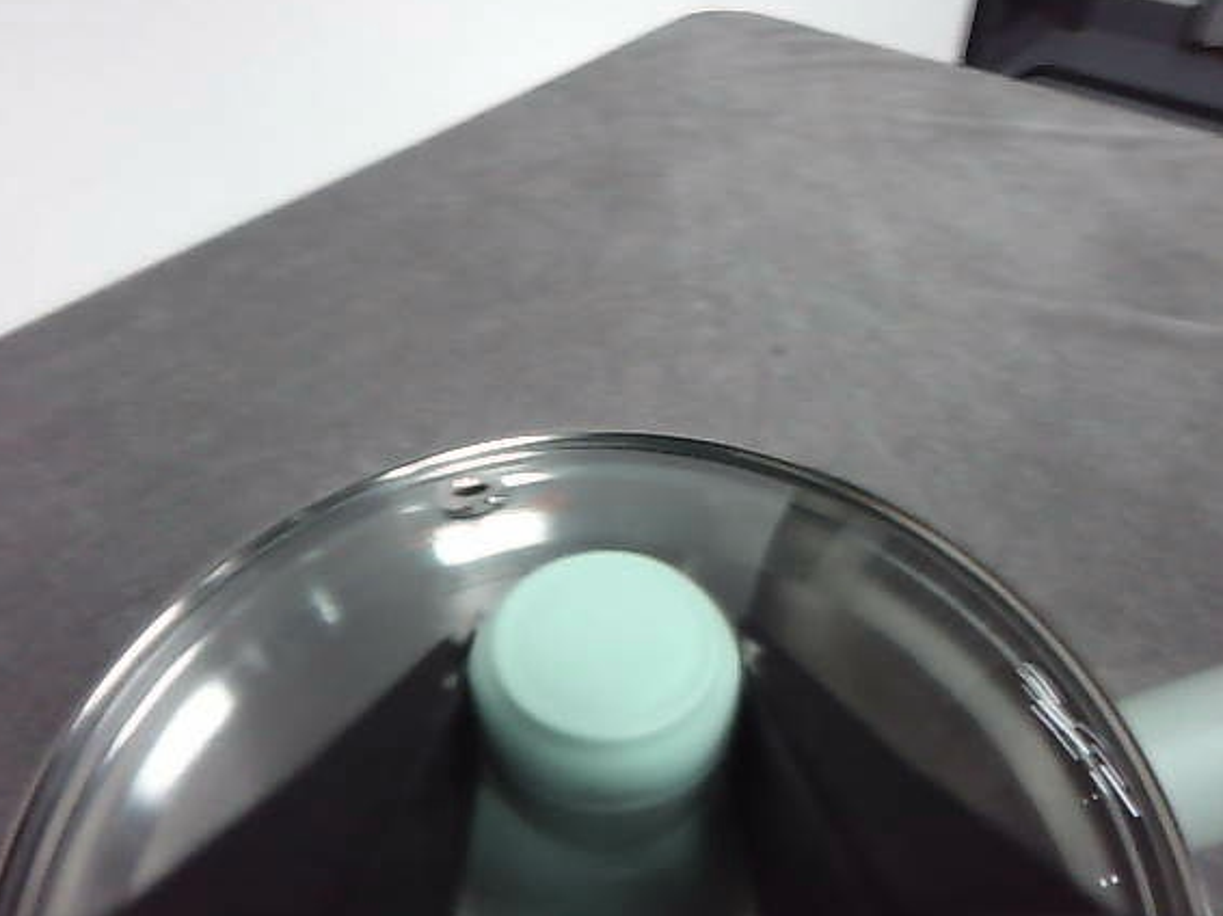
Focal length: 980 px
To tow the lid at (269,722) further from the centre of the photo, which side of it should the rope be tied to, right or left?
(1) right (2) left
(2)
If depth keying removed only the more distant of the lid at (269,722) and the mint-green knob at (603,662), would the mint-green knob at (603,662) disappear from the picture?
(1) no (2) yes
(1)
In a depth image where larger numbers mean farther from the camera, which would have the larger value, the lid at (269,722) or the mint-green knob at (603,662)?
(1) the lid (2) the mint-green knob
(1)
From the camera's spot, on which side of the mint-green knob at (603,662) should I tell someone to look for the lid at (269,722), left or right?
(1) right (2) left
(2)
